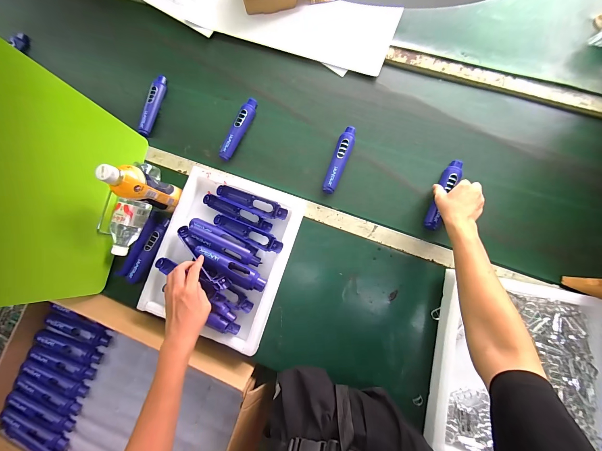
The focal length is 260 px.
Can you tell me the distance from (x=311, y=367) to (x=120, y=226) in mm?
549

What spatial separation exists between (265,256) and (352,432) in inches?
13.92

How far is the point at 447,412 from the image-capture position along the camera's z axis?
48.8 cm

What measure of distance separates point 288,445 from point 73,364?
57.4cm

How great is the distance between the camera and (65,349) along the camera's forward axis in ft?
2.03

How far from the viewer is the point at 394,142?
629 millimetres

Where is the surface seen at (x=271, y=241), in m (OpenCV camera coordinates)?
(-0.066, 0.034, 0.567)

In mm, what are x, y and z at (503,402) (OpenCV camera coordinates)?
(226, 197, 285)

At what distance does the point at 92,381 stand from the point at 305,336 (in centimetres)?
53.7

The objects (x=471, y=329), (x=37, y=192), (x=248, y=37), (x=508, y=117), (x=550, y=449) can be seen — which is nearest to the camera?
(x=550, y=449)

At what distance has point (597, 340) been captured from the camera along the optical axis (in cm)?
48.2

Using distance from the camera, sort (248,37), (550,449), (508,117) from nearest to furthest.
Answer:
1. (550,449)
2. (508,117)
3. (248,37)

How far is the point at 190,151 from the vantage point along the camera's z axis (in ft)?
2.20

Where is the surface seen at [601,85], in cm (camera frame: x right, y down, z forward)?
(71.9, -33.4, 61.0)

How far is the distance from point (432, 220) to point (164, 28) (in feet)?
2.92

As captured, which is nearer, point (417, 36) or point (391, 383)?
point (391, 383)

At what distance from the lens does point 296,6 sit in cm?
69.4

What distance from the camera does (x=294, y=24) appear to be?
2.277 ft

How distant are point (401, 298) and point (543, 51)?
0.69m

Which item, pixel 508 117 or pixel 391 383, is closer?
pixel 391 383

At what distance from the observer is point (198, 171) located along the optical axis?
23.83 inches

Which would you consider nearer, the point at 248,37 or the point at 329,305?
the point at 329,305

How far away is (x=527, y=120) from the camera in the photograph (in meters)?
0.60
